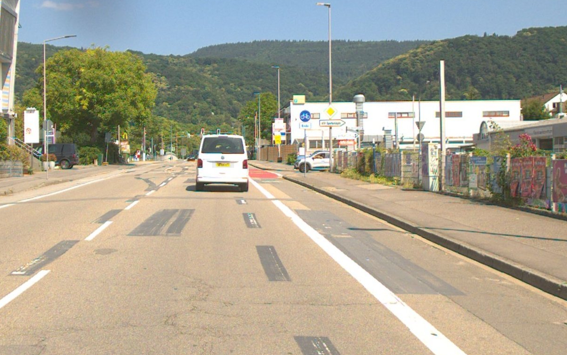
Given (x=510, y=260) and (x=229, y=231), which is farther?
(x=229, y=231)

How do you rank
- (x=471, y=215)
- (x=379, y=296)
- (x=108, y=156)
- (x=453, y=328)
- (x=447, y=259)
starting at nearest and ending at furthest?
(x=453, y=328)
(x=379, y=296)
(x=447, y=259)
(x=471, y=215)
(x=108, y=156)

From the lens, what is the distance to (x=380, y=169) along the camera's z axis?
104ft

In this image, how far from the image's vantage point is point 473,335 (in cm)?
670

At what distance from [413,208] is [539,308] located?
10.1m

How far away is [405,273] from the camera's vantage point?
9.81 metres

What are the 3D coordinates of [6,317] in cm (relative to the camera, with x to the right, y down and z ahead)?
(-252, 121, 679)

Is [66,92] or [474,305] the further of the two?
[66,92]

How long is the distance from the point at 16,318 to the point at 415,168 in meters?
21.1

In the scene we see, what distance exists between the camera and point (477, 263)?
11.0 meters

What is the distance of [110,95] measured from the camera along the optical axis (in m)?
72.0

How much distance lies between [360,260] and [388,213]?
260 inches

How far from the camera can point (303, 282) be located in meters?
9.03

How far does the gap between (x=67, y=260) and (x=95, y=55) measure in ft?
215

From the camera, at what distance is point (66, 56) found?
2909 inches

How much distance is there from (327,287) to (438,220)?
23.6ft

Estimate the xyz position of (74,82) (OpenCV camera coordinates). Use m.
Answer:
(-21.88, -9.40, 77.66)

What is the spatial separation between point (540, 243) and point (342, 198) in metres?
11.6

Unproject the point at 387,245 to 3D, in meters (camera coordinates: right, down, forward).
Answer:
(1.72, 1.07, 12.79)

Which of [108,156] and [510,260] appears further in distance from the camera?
[108,156]

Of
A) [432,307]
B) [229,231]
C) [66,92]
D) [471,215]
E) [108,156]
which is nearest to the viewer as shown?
[432,307]

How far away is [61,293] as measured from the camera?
26.6 ft

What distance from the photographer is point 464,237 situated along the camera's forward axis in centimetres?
1284
